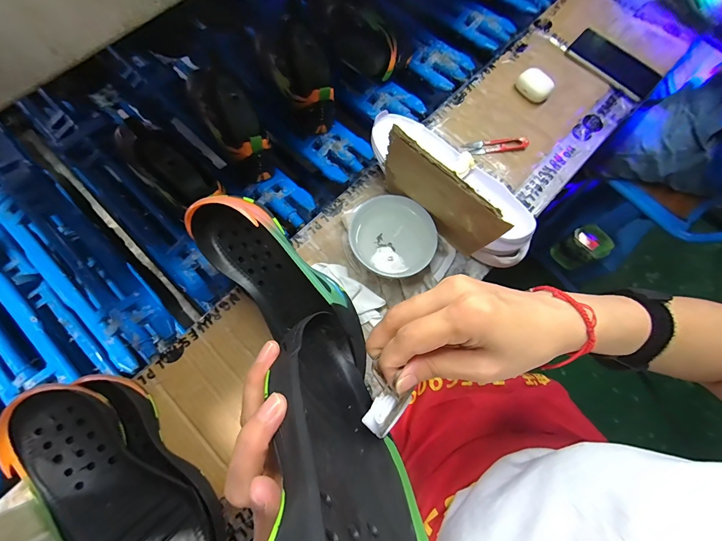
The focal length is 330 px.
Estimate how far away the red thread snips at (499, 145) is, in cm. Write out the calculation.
Edge pixels: (463, 149), (529, 143)
True size: about 10.7 cm
Apparent size = sqrt((529 - 463)^2 + (149 - 143)^2) = 66 px
Depth = focal length * true size / apparent size = 330 * 10.7 / 66 = 53.5 cm
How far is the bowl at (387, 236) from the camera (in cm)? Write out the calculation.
Edge pixels: (347, 236), (438, 236)
True size: about 12.2 cm
Apparent size = 438 - 347 = 91 px
Depth = focal length * true size / apparent size = 330 * 12.2 / 91 = 44.2 cm
